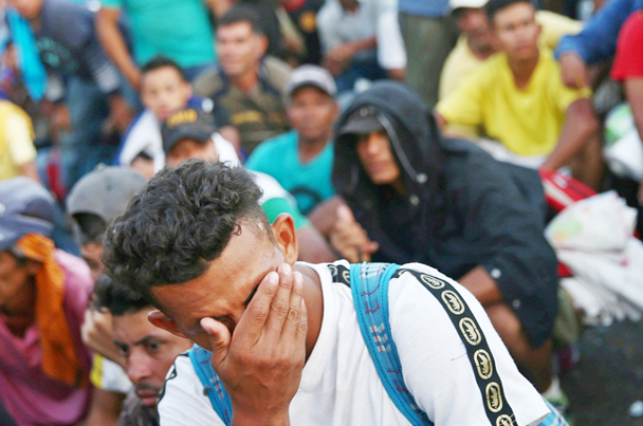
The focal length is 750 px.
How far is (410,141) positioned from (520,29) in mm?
1660

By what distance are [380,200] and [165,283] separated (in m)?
2.15

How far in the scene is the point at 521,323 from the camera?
285 centimetres

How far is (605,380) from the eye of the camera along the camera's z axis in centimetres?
342

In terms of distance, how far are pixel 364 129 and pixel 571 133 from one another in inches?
63.3

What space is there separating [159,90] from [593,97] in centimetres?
279

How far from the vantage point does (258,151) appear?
460cm

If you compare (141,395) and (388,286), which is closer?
(388,286)

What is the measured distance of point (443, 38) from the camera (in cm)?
551

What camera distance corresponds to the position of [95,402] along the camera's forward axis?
9.33 ft

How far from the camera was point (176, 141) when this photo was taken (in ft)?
12.5

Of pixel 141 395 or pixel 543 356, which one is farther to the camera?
pixel 543 356

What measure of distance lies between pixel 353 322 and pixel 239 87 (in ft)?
13.1

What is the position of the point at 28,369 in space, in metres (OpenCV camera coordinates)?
(-1.26, 0.67, 3.19)

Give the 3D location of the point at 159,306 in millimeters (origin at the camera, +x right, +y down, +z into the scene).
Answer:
(-312, 179, 1432)

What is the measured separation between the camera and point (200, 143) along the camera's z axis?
12.6 feet

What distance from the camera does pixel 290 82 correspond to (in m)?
4.61

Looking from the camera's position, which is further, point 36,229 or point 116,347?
point 36,229

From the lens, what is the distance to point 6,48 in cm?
792

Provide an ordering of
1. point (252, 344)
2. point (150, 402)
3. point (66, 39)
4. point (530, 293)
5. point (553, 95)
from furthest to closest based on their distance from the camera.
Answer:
1. point (66, 39)
2. point (553, 95)
3. point (530, 293)
4. point (150, 402)
5. point (252, 344)

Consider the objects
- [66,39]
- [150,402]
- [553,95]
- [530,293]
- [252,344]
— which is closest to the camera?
[252,344]

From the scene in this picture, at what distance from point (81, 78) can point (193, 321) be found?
16.9 ft

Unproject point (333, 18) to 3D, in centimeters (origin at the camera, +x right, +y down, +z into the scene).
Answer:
(10, -163, 625)
